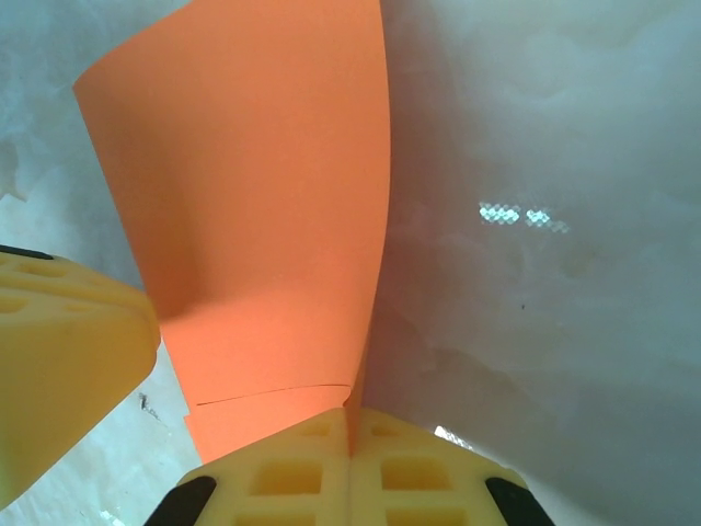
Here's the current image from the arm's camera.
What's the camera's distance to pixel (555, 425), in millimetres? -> 88 mm.
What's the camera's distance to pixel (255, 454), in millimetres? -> 70 mm.
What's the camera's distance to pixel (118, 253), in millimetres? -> 155 mm.
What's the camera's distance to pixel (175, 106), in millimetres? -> 123 mm.
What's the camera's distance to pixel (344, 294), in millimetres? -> 109 mm.
